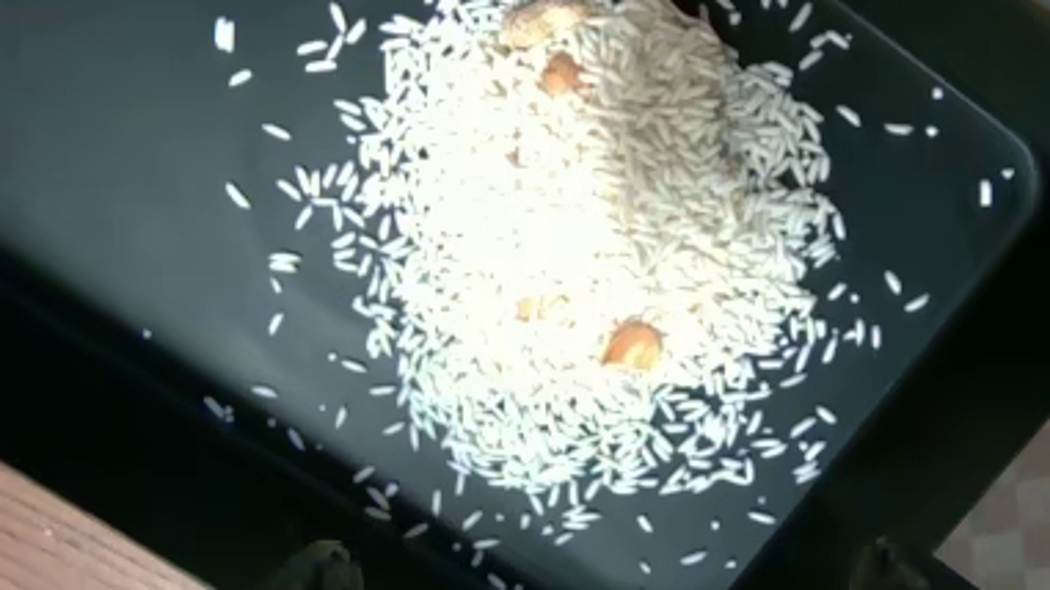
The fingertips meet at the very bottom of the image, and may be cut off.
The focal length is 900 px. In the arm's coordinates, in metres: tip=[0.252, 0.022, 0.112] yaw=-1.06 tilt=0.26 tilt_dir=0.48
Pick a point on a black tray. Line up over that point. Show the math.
Black tray: at (45, 390)
Where the gripper would land: (590, 320)
Gap right in the picture ~ -0.124 m
Gap up in the picture ~ -0.017 m
Picture right, in the arm's axes = (cos(yaw), sin(yaw)) = (cos(-1.06), sin(-1.06)) = (0.489, -0.872)
Picture up, in the arm's axes = (-sin(yaw), cos(yaw)) = (0.872, 0.489)
Move = gap right * picture right + gap up * picture up = -0.124 * (0.489, -0.872) + (-0.017) * (0.872, 0.489) = (-0.075, 0.100) m
Target = tip + move = (0.252, 0.022) + (-0.075, 0.100) = (0.177, 0.122) m
Length of the move = sqrt((-0.075)**2 + 0.100**2) = 0.125 m
Already lined up (within 0.02 m)? 0.125 >= 0.02, so no
